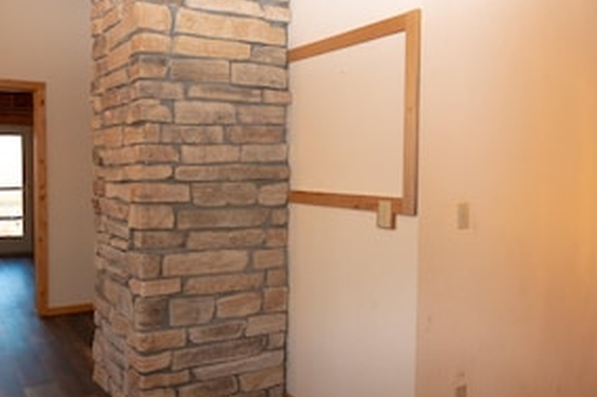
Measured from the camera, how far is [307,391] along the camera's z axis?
10.1 ft

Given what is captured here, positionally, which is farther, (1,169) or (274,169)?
(1,169)

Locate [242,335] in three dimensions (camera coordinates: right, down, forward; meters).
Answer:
(-0.31, 0.74, 3.08)

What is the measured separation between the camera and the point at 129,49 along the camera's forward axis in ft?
9.17

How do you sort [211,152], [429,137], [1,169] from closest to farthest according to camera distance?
[429,137]
[211,152]
[1,169]

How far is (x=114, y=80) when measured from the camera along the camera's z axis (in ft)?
9.94

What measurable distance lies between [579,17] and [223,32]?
1812 mm

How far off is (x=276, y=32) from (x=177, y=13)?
0.57 metres

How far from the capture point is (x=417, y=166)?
2422mm

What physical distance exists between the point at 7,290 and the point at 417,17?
18.3ft

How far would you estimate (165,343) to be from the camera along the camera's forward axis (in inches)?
111

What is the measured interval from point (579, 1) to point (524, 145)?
0.88 metres

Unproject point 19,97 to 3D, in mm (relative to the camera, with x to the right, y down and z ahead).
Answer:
(-4196, -1510, 8307)

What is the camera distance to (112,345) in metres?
3.16

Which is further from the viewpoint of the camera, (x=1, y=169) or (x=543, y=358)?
(x=1, y=169)

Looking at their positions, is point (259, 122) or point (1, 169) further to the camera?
point (1, 169)

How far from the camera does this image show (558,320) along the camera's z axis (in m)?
3.05

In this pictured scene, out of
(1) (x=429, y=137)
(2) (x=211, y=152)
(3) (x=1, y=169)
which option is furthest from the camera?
(3) (x=1, y=169)

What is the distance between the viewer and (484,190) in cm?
266

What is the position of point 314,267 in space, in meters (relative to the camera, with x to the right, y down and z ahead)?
(0.07, 0.36, 3.04)

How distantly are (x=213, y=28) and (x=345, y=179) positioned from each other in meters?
1.02

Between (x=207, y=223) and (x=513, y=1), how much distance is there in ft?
5.91

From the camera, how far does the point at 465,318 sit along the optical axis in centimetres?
261
